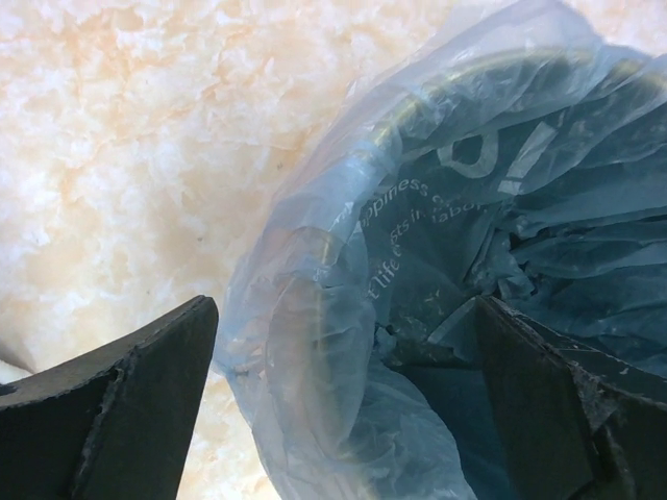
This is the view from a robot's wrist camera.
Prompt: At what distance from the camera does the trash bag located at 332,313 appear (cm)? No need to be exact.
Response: 15 cm

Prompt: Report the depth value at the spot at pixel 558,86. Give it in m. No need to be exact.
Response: 0.19 m

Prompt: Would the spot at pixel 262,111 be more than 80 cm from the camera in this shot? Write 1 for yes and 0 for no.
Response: 0

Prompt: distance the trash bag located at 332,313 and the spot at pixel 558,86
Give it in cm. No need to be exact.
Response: 14 cm

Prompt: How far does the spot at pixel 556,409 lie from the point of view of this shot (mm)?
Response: 90 mm

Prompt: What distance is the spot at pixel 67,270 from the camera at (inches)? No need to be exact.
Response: 15 in

